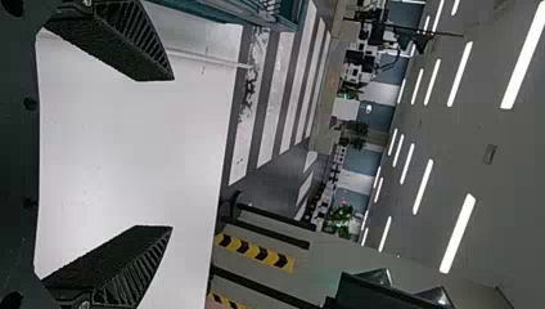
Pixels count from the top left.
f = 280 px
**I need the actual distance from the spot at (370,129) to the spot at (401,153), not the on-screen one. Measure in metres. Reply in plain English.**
Estimated: 4.85 meters.

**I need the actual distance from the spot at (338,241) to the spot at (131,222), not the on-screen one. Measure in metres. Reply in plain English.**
Estimated: 2.90 meters.

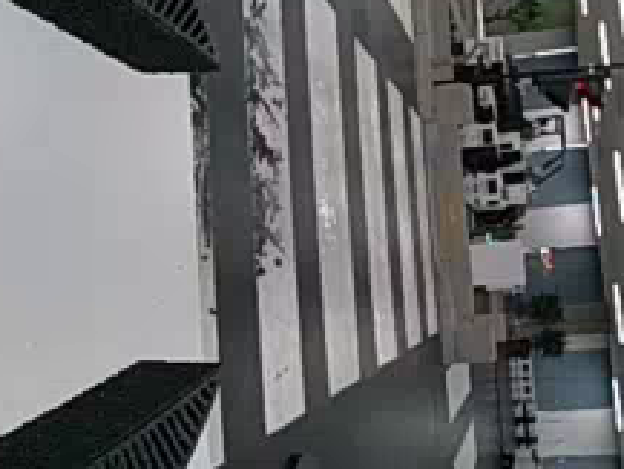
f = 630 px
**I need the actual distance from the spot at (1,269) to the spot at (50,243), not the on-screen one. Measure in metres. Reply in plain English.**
Estimated: 0.05 meters.

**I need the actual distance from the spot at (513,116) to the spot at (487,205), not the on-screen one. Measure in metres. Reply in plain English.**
Estimated: 1.70 meters.

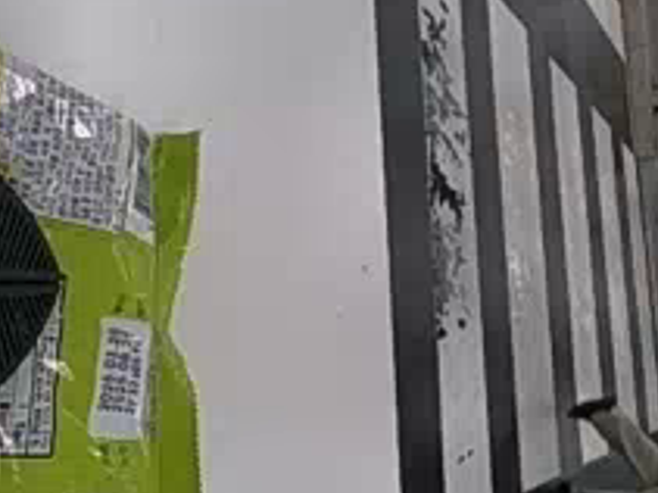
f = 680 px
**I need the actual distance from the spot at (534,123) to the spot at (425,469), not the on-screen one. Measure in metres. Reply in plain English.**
Estimated: 2.11 meters.

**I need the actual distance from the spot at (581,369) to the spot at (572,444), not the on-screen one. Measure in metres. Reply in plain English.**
Estimated: 0.45 meters.

